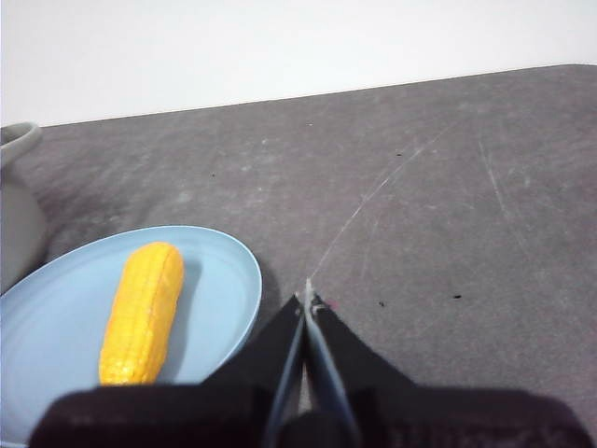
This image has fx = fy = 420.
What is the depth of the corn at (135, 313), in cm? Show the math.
Physical span ≈ 3.8 cm
Edges: (112, 308), (171, 322)
Apparent span = sqrt((171 - 112)^2 + (322 - 308)^2) = 61 px
Depth = focal length * physical span / apparent span = 420 * 3.8 / 61 = 26.2 cm
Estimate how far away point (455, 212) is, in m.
0.387
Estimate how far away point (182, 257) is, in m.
0.367
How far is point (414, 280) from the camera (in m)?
0.316
